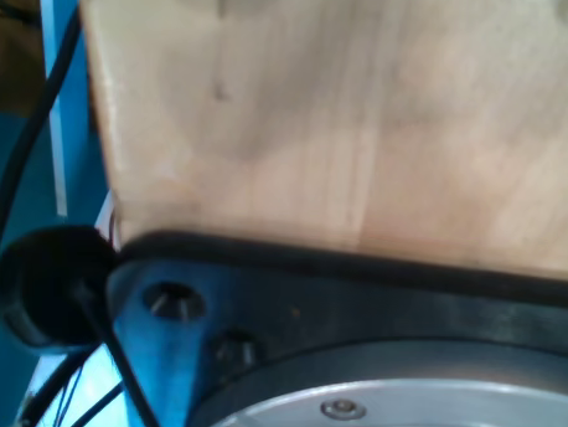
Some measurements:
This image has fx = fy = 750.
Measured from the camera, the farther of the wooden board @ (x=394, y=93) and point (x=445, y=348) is point (x=445, y=348).
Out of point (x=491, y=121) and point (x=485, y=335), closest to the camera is point (x=491, y=121).
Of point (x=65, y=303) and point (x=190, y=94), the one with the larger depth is point (x=65, y=303).
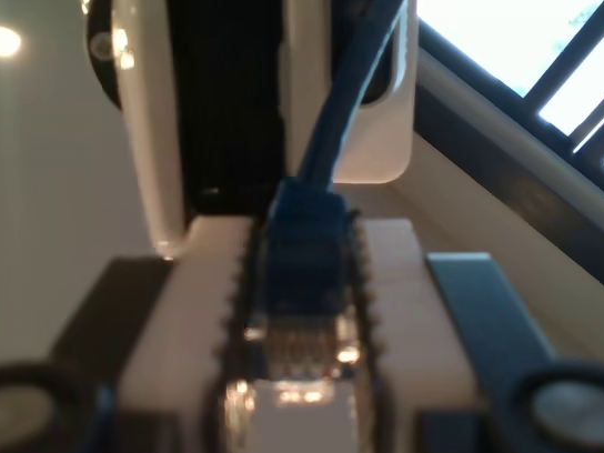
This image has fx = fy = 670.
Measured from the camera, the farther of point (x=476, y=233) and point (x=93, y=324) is point (x=476, y=233).
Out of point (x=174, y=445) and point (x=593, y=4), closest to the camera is point (x=174, y=445).
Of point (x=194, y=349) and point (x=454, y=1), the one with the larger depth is point (x=454, y=1).
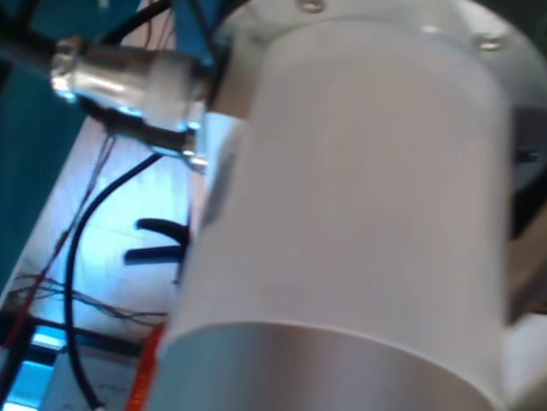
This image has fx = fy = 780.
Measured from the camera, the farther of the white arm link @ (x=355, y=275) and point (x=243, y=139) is point (x=243, y=139).
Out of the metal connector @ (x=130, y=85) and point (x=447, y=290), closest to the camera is point (x=447, y=290).
